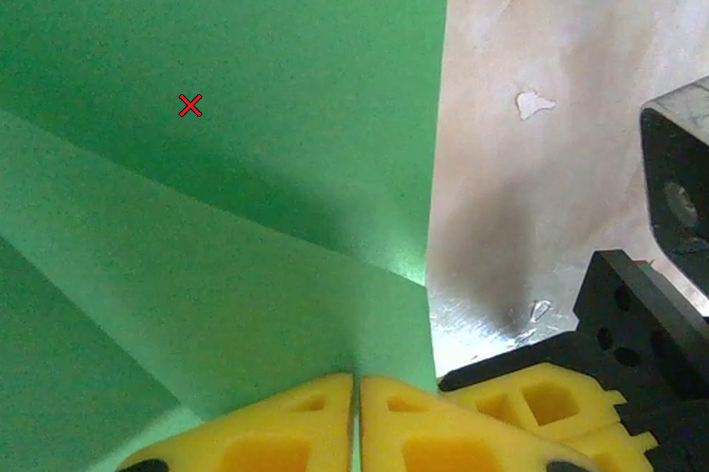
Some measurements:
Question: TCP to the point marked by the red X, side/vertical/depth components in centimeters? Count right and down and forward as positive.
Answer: [-2.3, -4.9, 0.5]

